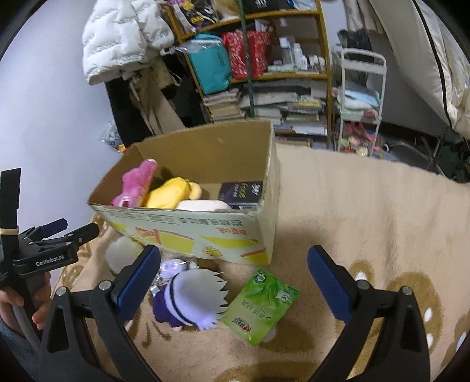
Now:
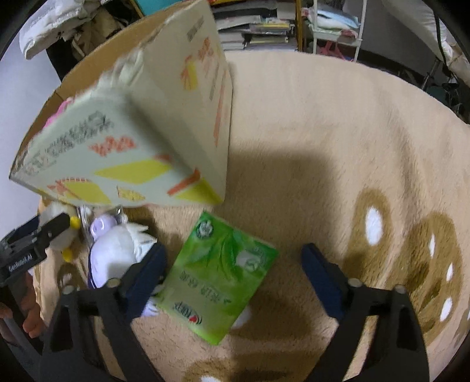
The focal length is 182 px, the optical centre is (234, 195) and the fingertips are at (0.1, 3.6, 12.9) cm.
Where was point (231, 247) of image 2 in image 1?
[274, 288]
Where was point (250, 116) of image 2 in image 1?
[290, 206]
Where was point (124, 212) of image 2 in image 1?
[194, 261]
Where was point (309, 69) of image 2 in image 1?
[332, 170]
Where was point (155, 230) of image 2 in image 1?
[222, 275]
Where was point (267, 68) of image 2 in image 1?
[303, 169]
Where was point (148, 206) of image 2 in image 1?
[216, 260]
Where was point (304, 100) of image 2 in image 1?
[326, 198]
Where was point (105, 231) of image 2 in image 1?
[176, 271]
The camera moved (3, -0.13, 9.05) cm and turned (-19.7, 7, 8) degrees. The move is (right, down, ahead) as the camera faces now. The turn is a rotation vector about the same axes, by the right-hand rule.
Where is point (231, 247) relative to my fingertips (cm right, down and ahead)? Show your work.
Match in image 1: (274, 288)
Lens distortion: too large to triangulate
Depth ≈ 10.0 cm
Right of the camera ≈ -0.2 cm
Down from the camera ≈ 3.0 cm
From the fingertips = (right, down, depth) − fingertips = (-0.2, 3.0, 10.0) − (0.1, 3.6, 12.9) = (-0.3, -0.6, -2.9) cm
Is that point where the fingertips would close? maybe
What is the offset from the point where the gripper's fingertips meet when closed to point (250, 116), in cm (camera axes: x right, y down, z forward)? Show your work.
Match in image 1: (290, 206)
Lens distortion: too large to triangulate
Depth ≈ 16.0 cm
Right of the camera ≈ 1.5 cm
Down from the camera ≈ -7.4 cm
From the fingertips = (right, down, depth) − fingertips = (1.5, -7.4, 16.0) − (0.1, 3.6, 12.9) = (1.4, -11.0, 3.1) cm
Is that point where the fingertips would close? no
